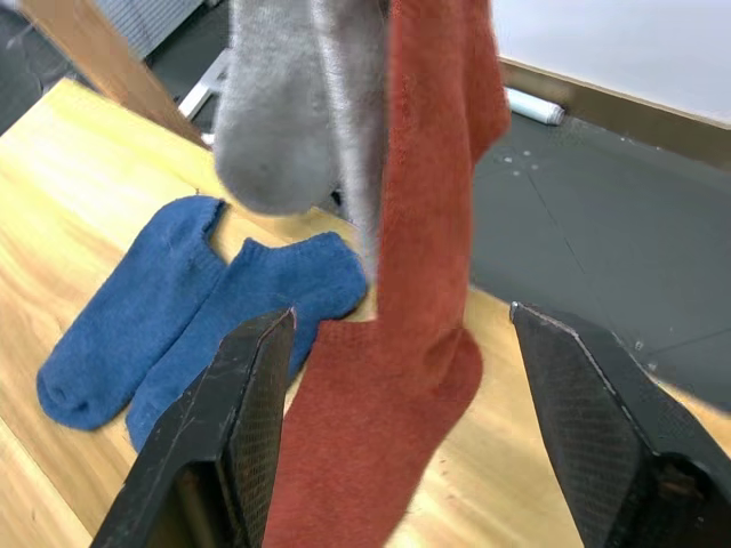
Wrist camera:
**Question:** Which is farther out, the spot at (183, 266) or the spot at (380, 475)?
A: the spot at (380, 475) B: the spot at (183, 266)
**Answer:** B

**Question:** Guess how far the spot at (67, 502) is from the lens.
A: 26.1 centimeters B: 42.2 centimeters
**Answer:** A

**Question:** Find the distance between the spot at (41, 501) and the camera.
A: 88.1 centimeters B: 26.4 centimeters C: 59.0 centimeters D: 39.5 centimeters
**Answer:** B

